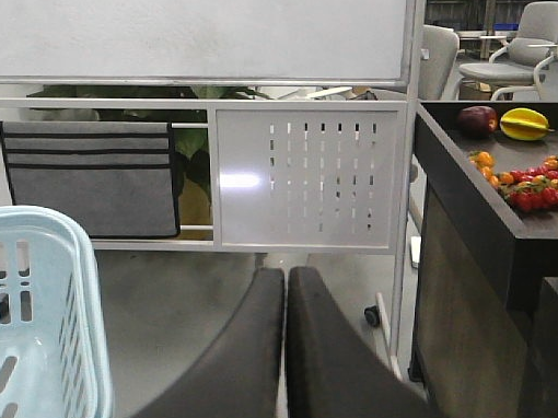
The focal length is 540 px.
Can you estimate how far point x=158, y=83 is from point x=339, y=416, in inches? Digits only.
47.3

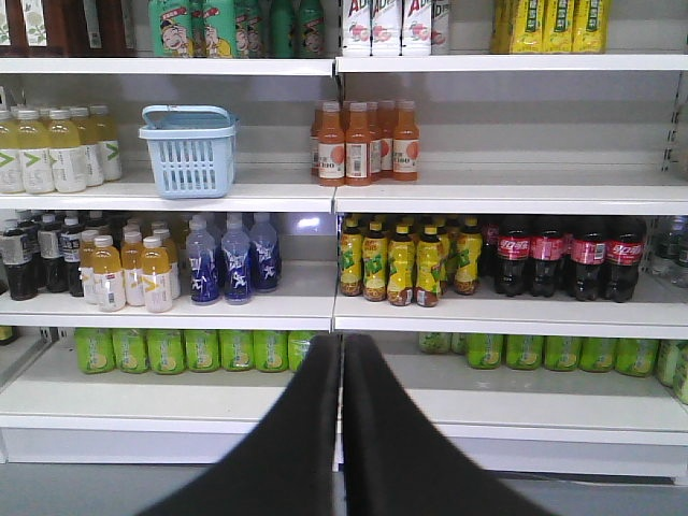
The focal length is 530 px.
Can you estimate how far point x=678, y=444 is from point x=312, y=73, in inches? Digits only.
47.6

